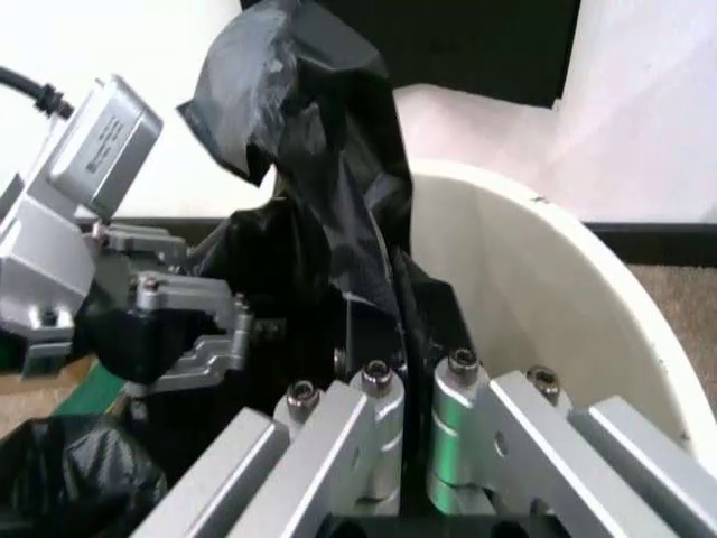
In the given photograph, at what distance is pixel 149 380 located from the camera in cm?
16.4

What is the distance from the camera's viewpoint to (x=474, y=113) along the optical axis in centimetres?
41.3

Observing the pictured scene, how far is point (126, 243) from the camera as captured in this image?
0.597 ft

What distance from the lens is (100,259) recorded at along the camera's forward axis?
0.167 meters

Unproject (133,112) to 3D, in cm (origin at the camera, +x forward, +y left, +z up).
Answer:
(14.9, 9.1, 4.9)

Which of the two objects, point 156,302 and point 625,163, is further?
point 625,163

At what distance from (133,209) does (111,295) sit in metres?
0.555

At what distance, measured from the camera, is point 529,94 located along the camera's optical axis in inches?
13.53

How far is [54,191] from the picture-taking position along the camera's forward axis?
0.473ft

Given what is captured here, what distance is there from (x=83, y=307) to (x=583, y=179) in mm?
487

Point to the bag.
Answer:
(303, 135)

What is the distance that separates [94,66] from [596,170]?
2.095ft

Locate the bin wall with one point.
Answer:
[525, 291]

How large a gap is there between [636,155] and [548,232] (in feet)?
0.970

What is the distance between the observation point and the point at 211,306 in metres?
0.175

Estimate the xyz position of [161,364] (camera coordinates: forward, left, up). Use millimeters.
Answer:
(166, 88, -32)

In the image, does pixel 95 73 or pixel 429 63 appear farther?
pixel 95 73

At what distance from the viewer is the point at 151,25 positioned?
42.9 cm
